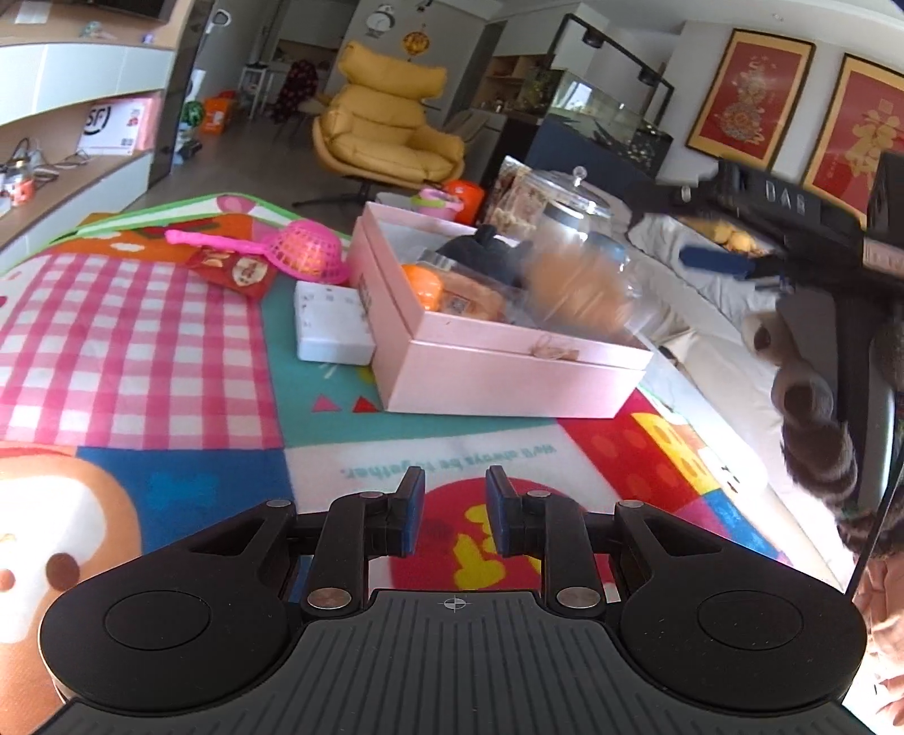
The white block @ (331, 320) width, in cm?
About 4.9 cm
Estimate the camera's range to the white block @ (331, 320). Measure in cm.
About 26.8 cm
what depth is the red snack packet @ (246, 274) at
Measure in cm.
About 28.1 cm
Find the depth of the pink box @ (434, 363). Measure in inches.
About 9.1 in
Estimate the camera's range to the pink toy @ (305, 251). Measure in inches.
About 12.4 in
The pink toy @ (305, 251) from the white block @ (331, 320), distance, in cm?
About 8.7 cm
